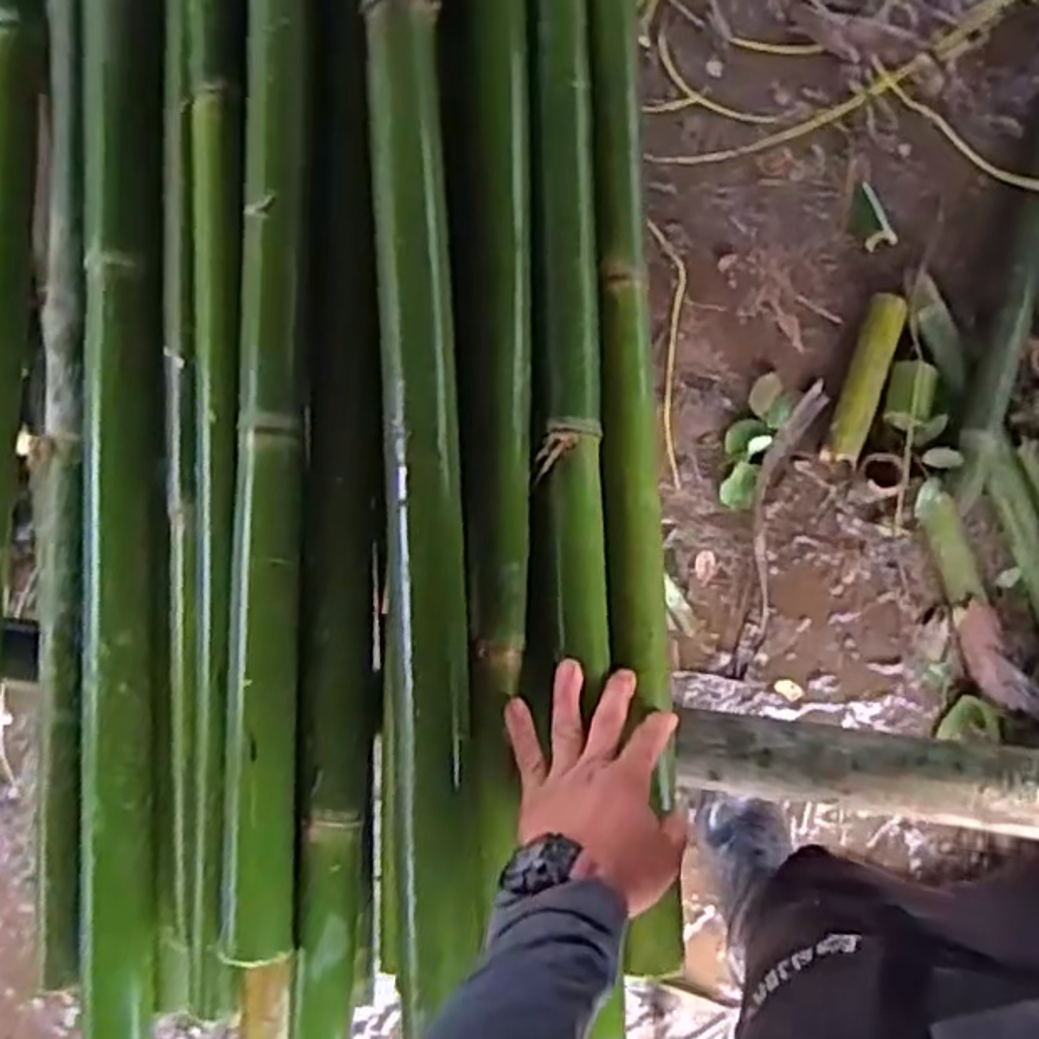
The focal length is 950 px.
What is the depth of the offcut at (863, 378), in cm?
126.1
